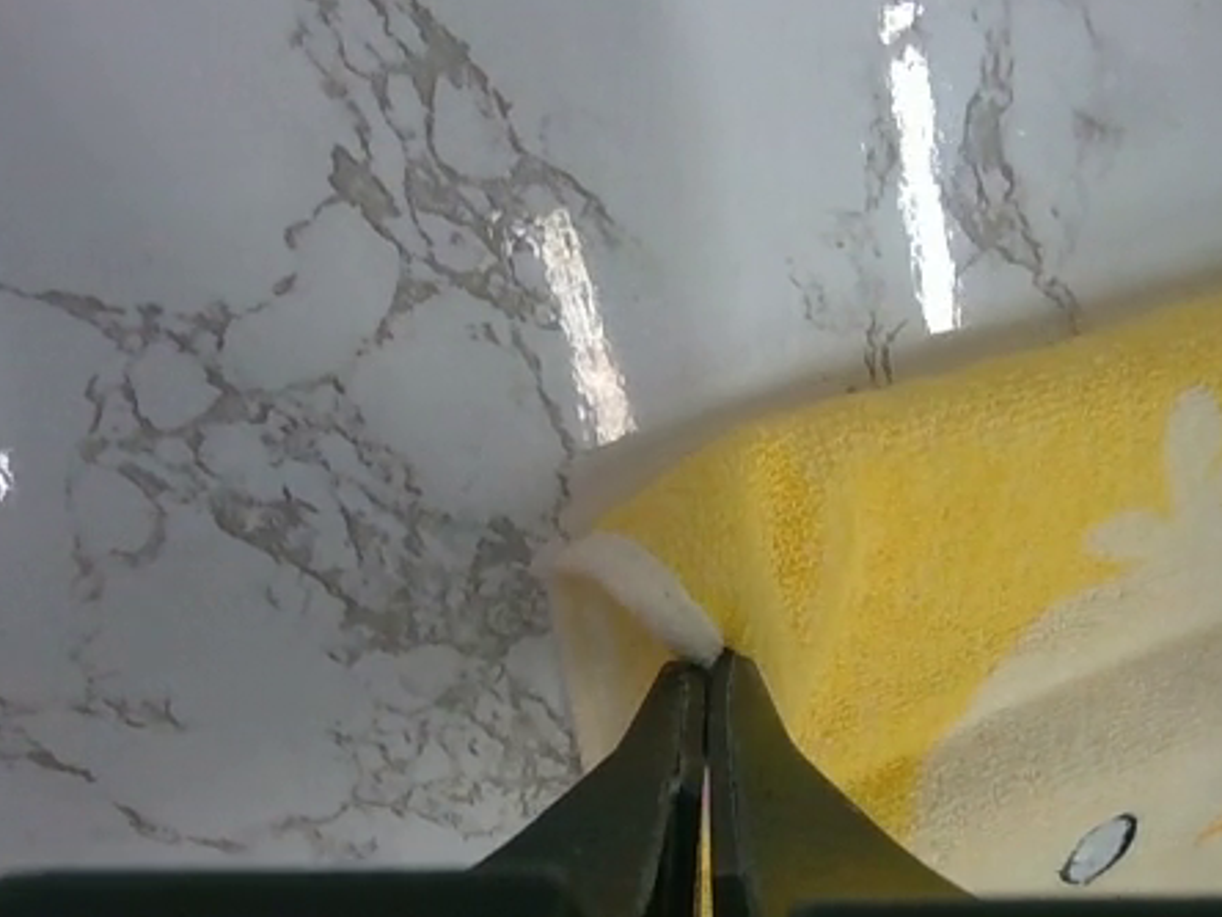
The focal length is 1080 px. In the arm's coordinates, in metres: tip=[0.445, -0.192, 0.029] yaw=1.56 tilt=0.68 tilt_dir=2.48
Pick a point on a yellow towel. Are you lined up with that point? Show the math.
Yellow towel: at (1193, 596)
Going straight down, the gripper lands at: (662, 636)
Error right in the image ≈ 0.108 m
Error up in the image ≈ -0.013 m, after correcting for the viewing angle (in raw pixels, the point is above the landing spot)
Image right, in the arm's axes = (cos(yaw), sin(yaw)) = (cos(1.56), sin(1.56)) = (0.011, 1.000)
Image up, in the arm's axes = (-sin(yaw), cos(yaw)) = (-1.000, 0.011)
Move = error right × image right + error up × image up = 0.108 × (0.011, 1.000) + (-0.013) × (-1.000, 0.011) = (0.014, 0.108) m
New position = tip + move = (0.445, -0.192) + (0.014, 0.108) = (0.459, -0.084) m
Length of the move = √(0.014² + 0.108²) = 0.109 m
Lined up (within 0.02 m)? 0.109 ≥ 0.02, so no
